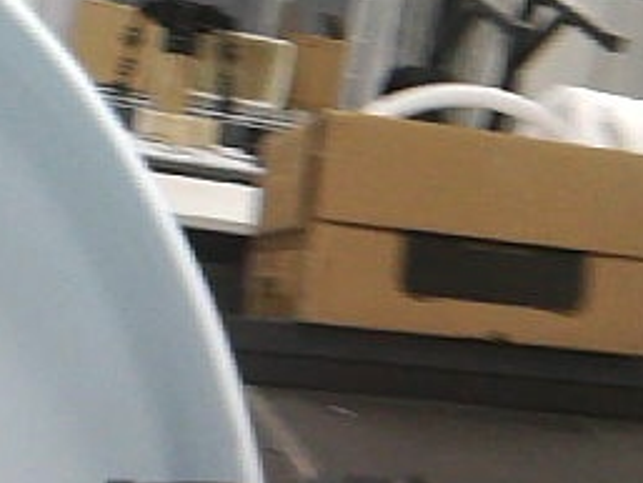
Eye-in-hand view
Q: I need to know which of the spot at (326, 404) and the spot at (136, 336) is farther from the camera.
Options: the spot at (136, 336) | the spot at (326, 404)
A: the spot at (326, 404)
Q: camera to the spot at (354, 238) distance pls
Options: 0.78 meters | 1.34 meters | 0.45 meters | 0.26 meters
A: 1.34 meters
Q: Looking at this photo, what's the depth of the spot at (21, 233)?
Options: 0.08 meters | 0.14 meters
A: 0.14 meters
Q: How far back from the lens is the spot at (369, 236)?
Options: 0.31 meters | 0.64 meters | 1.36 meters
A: 1.36 meters
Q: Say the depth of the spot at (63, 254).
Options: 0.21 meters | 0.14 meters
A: 0.14 meters
